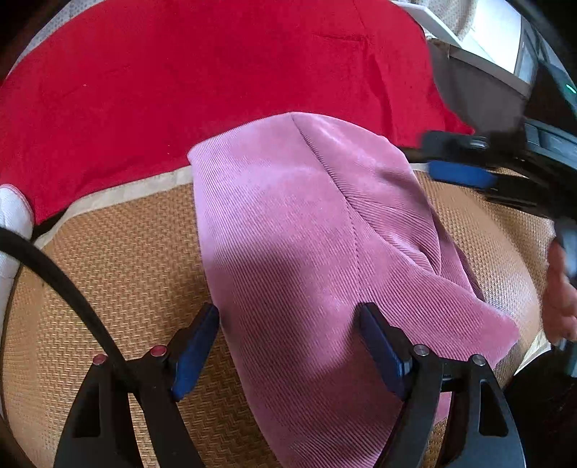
(1) I want to know how far the spot at pixel (355, 65) is from the red blanket at (202, 79). No need to be exact.
Solution: Roughly 28 centimeters
(2) How much distance lies between the woven straw mat at (119, 259) and the pink corduroy garment at (299, 230), point to point? No need to be exact.
Solution: Roughly 21 centimeters
(3) Camera-to-pink corduroy garment at (299, 230) range? No need to be exact.
Solution: Roughly 13 centimeters
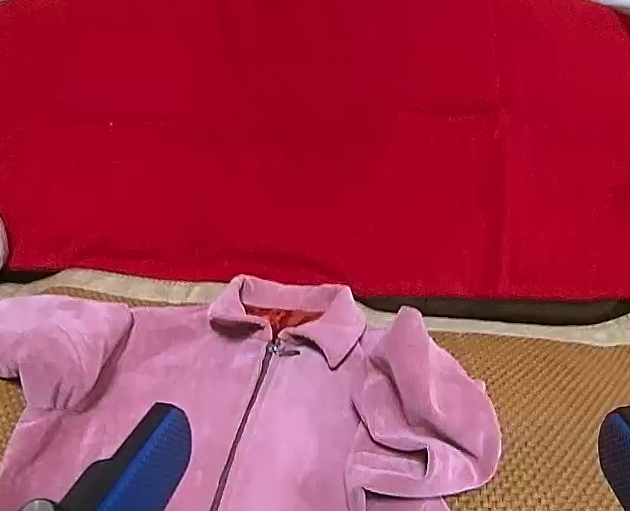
(4) I want to know how far the bunched sleeve at (431, 435) is from the jacket at (255, 467). No need to be exact.
Solution: Roughly 16 centimeters
(5) How much distance lies between the spot at pixel (337, 284) and the spot at pixel (425, 125), point to point? No need to be exact.
Solution: Roughly 26 centimeters
(6) Camera-to-spot at pixel (484, 104) range? No need to be exact.
Solution: Roughly 65 centimeters
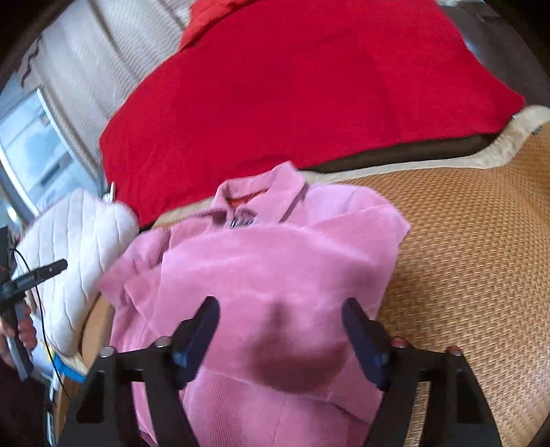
(7) I want to know how far the spot at pixel (381, 104) is from the spot at pixel (235, 139). No need to be exact.
Solution: Roughly 31 centimeters
(8) How much distance lies between the spot at pixel (425, 318) and the spot at pixel (415, 207), point to point? No need to be exact.
Solution: Roughly 14 centimeters
(9) Camera-to-spot at pixel (423, 275) range? No need to be exact.
Solution: Roughly 16 centimeters
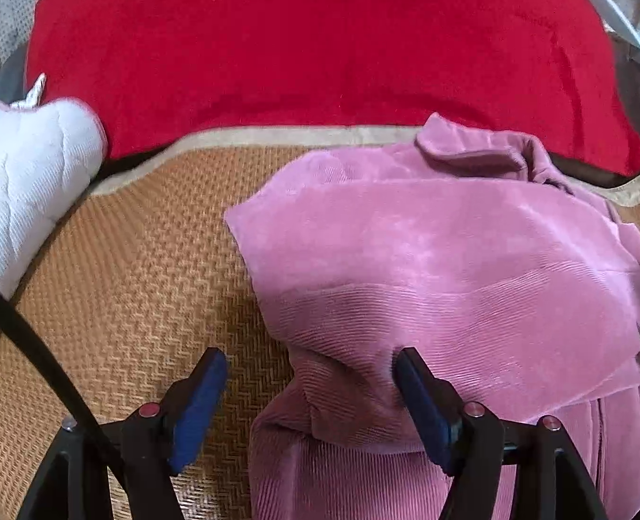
(10) I want to know how far the folded pink corduroy jacket at (452, 272) is from the wide red blanket at (311, 45). No need to be exact.
Solution: Roughly 35 centimeters
(11) How much distance lies between the spot at pixel (469, 270) and the bare woven tan mat at (145, 282), point to point? No need to be exact.
Solution: Roughly 22 centimeters
(12) Camera-to-spot at pixel (469, 270) range? No need to be exact.
Solution: Roughly 15 centimeters
